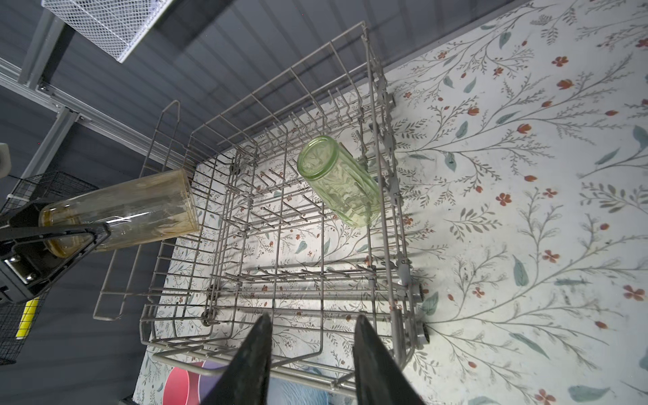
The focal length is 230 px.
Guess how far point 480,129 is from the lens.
~36.1 centimeters
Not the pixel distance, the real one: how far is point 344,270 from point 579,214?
~31.2 centimeters
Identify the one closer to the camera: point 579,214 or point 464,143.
point 579,214
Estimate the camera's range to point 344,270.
~40.7 centimeters
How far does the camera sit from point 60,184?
~62.4 centimeters
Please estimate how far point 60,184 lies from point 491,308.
~99.6 centimeters
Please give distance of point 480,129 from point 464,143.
~2.9 centimeters
